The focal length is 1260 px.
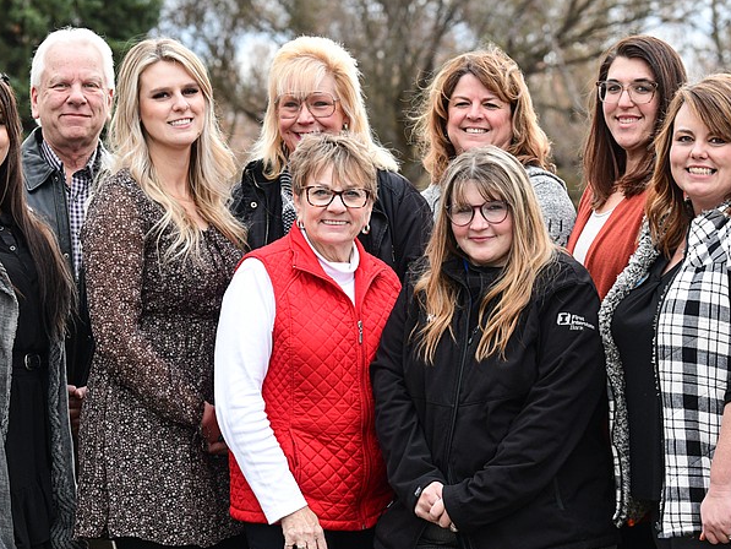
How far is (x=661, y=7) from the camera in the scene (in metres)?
25.3

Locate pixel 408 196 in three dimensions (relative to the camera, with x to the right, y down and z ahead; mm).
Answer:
(141, -257, 4168)

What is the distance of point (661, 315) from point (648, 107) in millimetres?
943

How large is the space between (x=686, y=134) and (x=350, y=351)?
115 centimetres

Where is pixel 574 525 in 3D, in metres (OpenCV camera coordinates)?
(0.59, 0.70, 3.60)

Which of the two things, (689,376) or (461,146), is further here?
(461,146)

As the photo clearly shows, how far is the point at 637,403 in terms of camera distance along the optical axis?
366cm

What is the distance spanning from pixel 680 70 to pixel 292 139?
4.32ft

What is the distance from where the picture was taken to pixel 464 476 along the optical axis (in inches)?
140

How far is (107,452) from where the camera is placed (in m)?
3.74

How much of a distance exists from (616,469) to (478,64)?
1588 millimetres

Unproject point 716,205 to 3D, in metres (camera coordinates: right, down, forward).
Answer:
(1.00, -0.20, 3.63)

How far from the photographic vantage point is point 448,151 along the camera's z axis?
468 cm

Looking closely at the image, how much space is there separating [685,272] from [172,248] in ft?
4.93

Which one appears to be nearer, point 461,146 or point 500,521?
point 500,521

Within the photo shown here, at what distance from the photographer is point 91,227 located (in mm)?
3835

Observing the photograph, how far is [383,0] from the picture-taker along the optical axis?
24865 mm

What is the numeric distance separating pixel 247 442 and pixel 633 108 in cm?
172

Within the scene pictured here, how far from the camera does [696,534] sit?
350cm

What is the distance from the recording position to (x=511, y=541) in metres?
3.56
